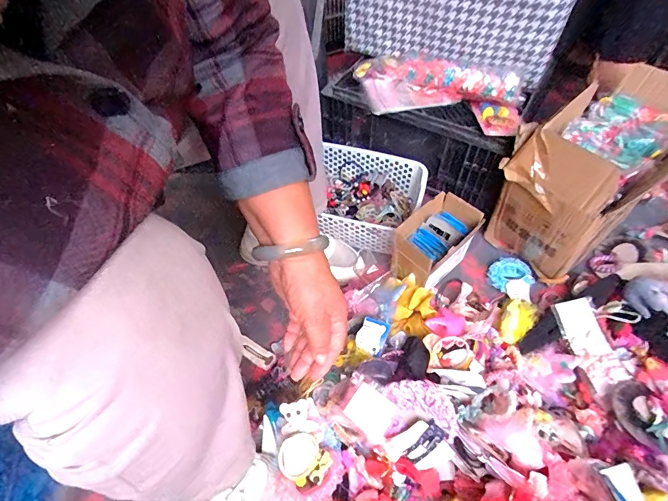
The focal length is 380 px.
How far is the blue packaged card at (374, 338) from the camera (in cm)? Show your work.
Opposite edges: (379, 319), (365, 352)
Physical size ≈ 4.8 cm
Apparent size = sqrt((379 - 365)^2 + (352 - 319)^2) = 36 px
Distance = focal length * physical size / apparent size = 380 * 4.8 / 36 = 50.7 cm
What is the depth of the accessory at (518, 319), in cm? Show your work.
Opposite edges: (514, 299), (514, 344)
Physical size ≈ 7.5 cm
Apparent size = 344 - 299 = 45 px
Distance = focal length * physical size / apparent size = 380 * 7.5 / 45 = 63.3 cm
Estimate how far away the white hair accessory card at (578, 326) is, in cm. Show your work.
Opposite edges: (568, 300), (592, 355)
Physical size ≈ 9.6 cm
Apparent size = sqrt((592 - 568)^2 + (355 - 300)^2) = 60 px
Distance = focal length * physical size / apparent size = 380 * 9.6 / 60 = 60.8 cm
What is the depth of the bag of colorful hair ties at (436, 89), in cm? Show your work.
Opposite edges: (352, 74), (518, 105)
Physical size ≈ 32.3 cm
Apparent size = sqrt((518 - 352)^2 + (105 - 74)^2) = 169 px
Distance = focal length * physical size / apparent size = 380 * 32.3 / 169 = 72.6 cm
